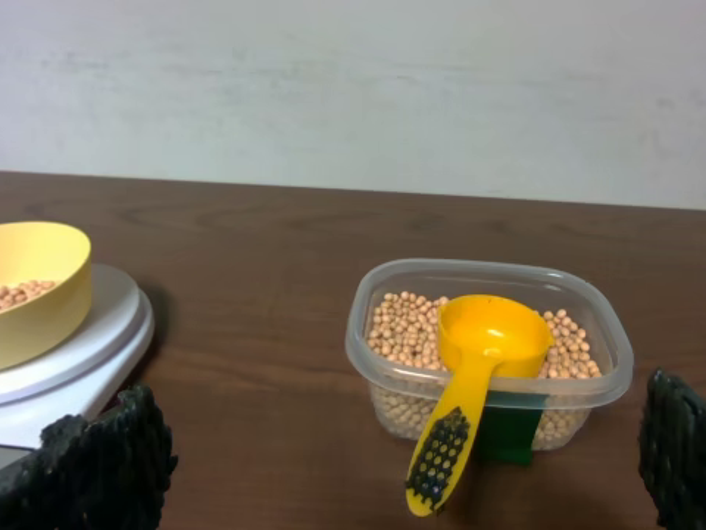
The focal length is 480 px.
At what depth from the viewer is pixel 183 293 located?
0.431m

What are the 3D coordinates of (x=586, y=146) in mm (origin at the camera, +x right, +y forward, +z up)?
(284, 557, 144)

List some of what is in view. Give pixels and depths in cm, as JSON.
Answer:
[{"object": "green label", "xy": [515, 432], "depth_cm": 25.6}]

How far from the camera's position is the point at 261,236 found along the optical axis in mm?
521

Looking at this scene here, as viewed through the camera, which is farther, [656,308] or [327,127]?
[327,127]

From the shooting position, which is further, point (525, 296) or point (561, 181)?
point (561, 181)

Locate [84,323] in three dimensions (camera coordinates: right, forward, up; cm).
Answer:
(-17.9, 33.5, -3.9)

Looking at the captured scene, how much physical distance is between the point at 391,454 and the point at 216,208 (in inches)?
15.37

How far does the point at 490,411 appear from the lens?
248 mm

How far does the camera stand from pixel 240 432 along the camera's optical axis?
0.303 metres

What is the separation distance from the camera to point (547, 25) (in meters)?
0.497

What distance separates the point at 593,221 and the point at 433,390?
41.4 cm

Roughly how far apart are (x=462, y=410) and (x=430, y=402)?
0.137 ft

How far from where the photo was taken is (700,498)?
0.068 m

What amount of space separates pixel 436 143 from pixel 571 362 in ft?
1.222

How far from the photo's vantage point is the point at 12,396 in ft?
0.950

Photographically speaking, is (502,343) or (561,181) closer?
(502,343)

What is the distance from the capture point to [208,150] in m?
0.620
